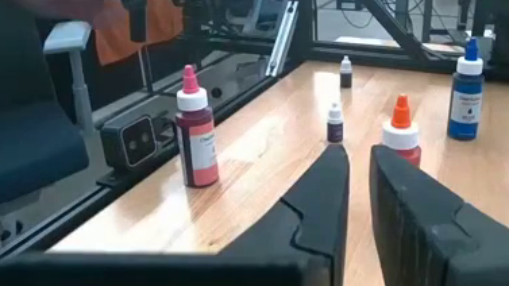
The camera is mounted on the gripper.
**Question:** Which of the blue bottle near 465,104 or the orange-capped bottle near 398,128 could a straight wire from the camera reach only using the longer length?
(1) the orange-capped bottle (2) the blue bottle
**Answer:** 2

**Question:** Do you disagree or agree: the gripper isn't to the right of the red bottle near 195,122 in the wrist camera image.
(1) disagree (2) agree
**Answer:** 1

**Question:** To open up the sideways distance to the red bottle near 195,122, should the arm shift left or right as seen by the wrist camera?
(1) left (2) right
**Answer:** 2

